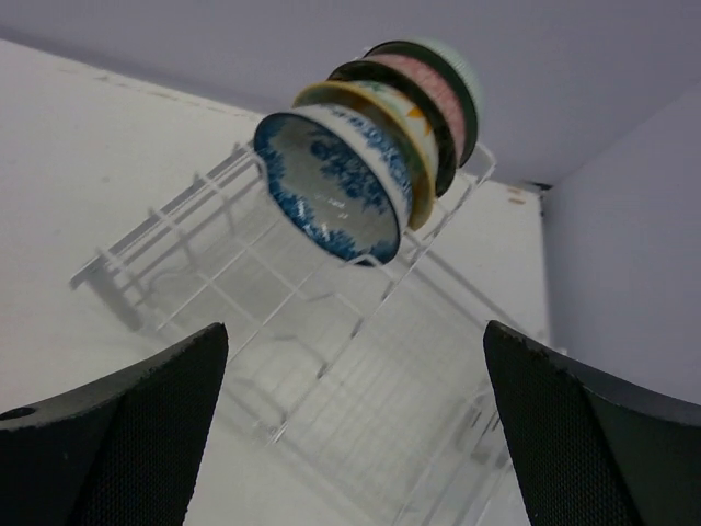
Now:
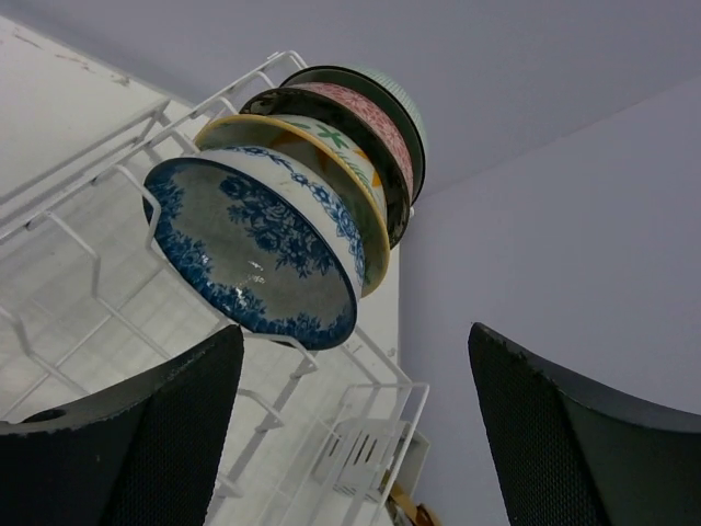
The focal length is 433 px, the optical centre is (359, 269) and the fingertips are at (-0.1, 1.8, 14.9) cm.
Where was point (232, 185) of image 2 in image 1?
[318, 149]
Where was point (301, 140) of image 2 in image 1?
[367, 102]
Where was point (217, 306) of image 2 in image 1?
[322, 245]
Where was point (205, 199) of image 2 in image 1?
[302, 164]
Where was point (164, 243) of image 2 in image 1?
[278, 199]
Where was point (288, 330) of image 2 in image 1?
[370, 253]
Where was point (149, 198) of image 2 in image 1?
[259, 161]
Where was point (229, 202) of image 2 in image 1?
[320, 163]
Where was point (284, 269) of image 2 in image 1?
[368, 211]
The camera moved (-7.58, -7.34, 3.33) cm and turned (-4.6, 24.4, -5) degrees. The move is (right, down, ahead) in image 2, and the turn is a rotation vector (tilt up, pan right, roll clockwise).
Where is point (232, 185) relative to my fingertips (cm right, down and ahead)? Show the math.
Match in image 1: (318, 149)
Lens distortion: small
Without the rotation = (318, 149) rotated by (4.6, -24.4, 5) degrees = (122, 77)
Shift in x = 122 - 232 = -110 px
Pixels from centre = 122 - 359 = -237 px
Depth = (focal length * move right - pixels from centre * move ahead) / shift = (433 * (-7.58) - (-237) * 3.33) / (-110) = (-3282.14 - (-789.21)) / (-110) = -2492.93 / (-110) = 22.7 cm
Right of the camera = (x - centre x) * depth / focal length = (232 - 359) * 22.7 / 433 = -6.7 cm
Down from the camera = (y - centre y) * depth / focal length = (185 - 269) * 22.7 / 433 = -4.4 cm
From the fingertips = (right, down, depth) - fingertips = (-6.7, -4.4, 22.7) - (-0.1, 1.8, 14.9) = (-6.6, -6.2, 7.8) cm
Between the fingers? no
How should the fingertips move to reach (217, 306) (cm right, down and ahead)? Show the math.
Match in image 1: (322, 245)
Lens distortion: small
Without the rotation = (322, 245) rotated by (4.6, -24.4, 5) degrees = (119, 191)
Shift in y = 191 - 306 = -115 px
Pixels from centre = 191 - 269 = -78 px
Depth = (focal length * move down - pixels from centre * move ahead) / shift = (433 * (-7.34) - (-78) * 3.33) / (-115) = (-3178.22 - (-259.74)) / (-115) = -2918.48 / (-115) = 25.4 cm
Right of the camera = (x - centre x) * depth / focal length = (217 - 359) * 25.4 / 433 = -8.3 cm
Down from the camera = (y - centre y) * depth / focal length = (306 - 269) * 25.4 / 433 = 2.2 cm
From the fingertips = (right, down, depth) - fingertips = (-8.3, 2.2, 25.4) - (-0.1, 1.8, 14.9) = (-8.2, 0.4, 10.5) cm
Between the fingers? no
